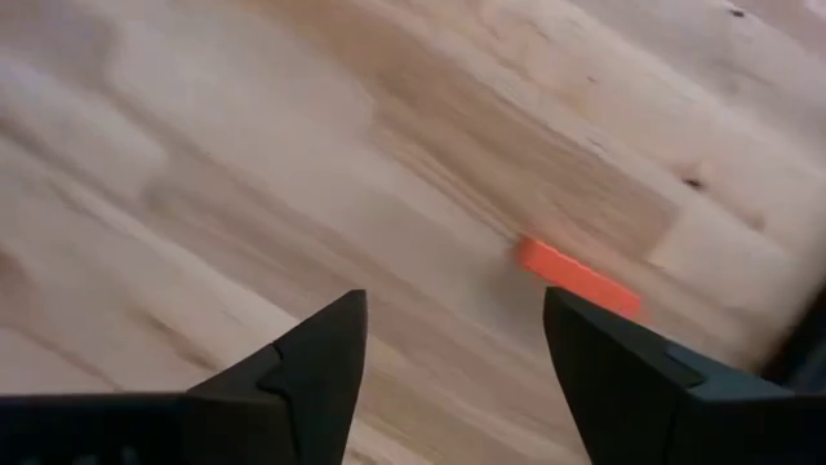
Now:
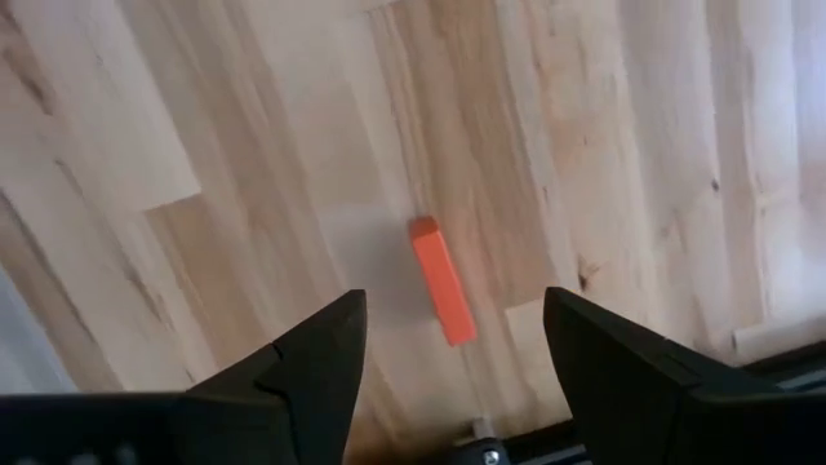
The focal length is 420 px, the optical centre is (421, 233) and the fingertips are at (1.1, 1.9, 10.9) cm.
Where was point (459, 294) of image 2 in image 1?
[596, 276]
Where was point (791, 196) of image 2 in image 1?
out of view
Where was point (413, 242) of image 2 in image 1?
[522, 262]
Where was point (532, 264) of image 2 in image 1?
[634, 206]
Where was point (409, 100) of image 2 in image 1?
[438, 168]
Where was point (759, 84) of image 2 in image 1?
out of view
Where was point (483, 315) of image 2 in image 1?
[630, 276]
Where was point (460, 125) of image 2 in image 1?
[488, 154]
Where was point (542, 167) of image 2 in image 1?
[575, 128]
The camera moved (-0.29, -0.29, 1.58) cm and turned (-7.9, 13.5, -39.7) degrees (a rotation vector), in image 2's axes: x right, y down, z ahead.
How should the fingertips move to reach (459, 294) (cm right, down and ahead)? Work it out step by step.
Same point in image 1: (596, 276)
Lens distortion: small
Without the rotation = (596, 276) rotated by (7.9, -13.5, 39.7) degrees = (450, 284)
Parallax in y = 284 - 294 = -10 px
Pixels from centre = 284 - 233 = 51 px
Depth = (focal length * move down - pixels from centre * move ahead) / parallax = (420 * (-0.29) - 51 * 1.58) / (-10) = (-121.8 - 80.58) / (-10) = -202.38 / (-10) = 20.2 cm
Right of the camera = (x - centre x) * depth / focal length = (459 - 421) * 20.2 / 420 = 1.8 cm
Down from the camera = (y - centre y) * depth / focal length = (294 - 233) * 20.2 / 420 = 2.9 cm
Offset = (right, down, depth) - fingertips = (1.8, 2.9, 20.2) - (1.1, 1.9, 10.9) = (0.7, 1.0, 9.3) cm
Would closing now pinch that exact spot? no
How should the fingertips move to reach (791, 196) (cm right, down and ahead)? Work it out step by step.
Same point in image 1: out of view, so can't triangulate
Depth by eye ~ 23.8 cm
Right of the camera ~ 21.3 cm
Down from the camera ~ -2.1 cm
Offset = (right, down, depth) - fingertips = (21.3, -2.1, 23.8) - (1.1, 1.9, 10.9) = (20.2, -4.0, 12.9) cm
Would closing now pinch that exact spot? no
